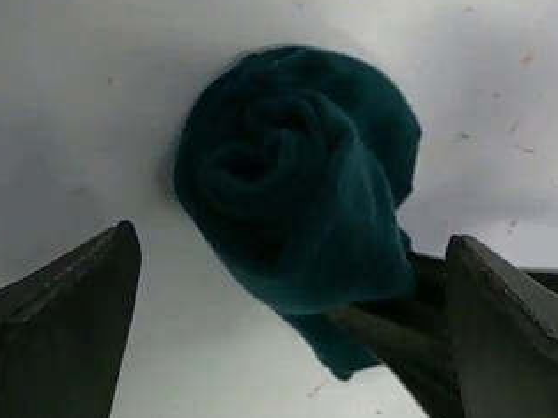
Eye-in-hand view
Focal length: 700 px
**Question:** So how far away from us is the bundled dark green sock in this picture?
**Answer:** 15.7 cm

**Question:** the bundled dark green sock, width
**Answer:** 7.0 cm

